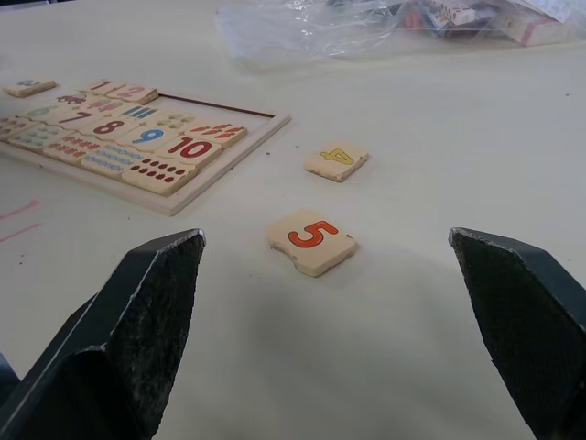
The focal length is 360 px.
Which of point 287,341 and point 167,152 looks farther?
point 167,152

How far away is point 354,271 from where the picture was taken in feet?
0.48

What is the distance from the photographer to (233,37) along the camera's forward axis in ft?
1.17

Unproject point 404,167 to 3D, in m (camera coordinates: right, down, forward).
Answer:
(0.064, -0.031, 0.209)

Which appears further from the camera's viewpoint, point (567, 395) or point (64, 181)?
point (64, 181)

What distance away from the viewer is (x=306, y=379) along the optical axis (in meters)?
0.11

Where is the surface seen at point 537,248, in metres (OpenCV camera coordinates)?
(0.051, 0.006, 0.075)

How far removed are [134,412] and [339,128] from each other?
0.723 ft

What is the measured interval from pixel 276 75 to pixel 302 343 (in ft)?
0.92

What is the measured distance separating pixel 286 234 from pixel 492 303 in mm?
95

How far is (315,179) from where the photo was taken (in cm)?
20.2

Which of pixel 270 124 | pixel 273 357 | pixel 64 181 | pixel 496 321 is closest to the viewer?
pixel 496 321

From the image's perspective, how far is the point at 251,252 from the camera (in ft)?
0.52

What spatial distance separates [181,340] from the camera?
0.08 meters

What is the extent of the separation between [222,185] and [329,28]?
10.28 inches

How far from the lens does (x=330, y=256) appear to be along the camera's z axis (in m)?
0.15

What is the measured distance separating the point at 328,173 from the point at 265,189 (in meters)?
0.04

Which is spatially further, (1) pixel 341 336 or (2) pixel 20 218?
(2) pixel 20 218

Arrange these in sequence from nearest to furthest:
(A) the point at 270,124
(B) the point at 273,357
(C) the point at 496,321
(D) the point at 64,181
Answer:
(C) the point at 496,321, (B) the point at 273,357, (D) the point at 64,181, (A) the point at 270,124

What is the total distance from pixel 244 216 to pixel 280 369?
83 millimetres

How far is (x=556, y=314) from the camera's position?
6.2 cm

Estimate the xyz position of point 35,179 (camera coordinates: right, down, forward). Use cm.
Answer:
(-15.4, -2.5, 21.1)

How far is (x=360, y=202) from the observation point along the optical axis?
0.18m
